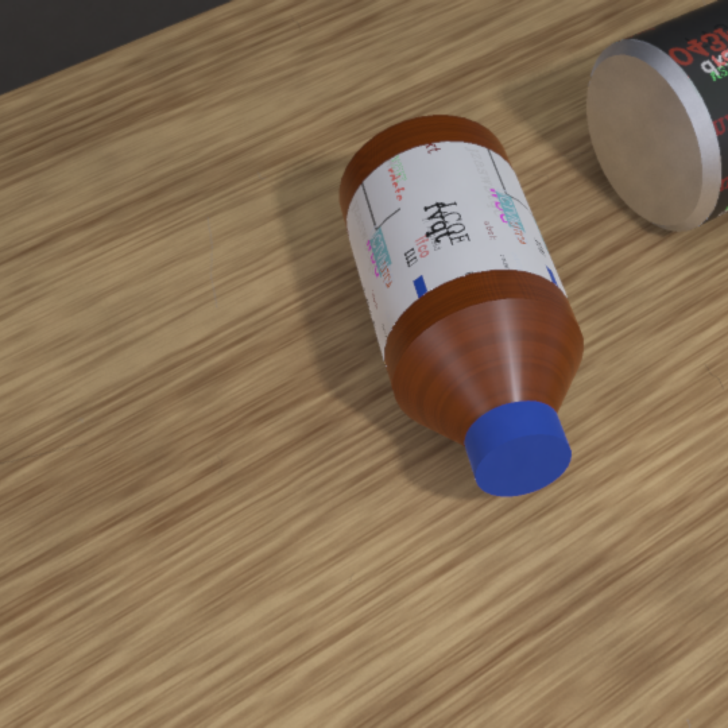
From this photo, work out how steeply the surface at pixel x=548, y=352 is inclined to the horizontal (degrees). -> 52°
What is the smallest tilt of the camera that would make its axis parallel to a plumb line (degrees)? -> 41°
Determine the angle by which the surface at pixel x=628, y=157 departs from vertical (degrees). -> 0°
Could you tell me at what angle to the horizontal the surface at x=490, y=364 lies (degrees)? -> 38°
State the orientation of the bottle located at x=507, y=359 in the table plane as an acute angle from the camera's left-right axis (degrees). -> 78°
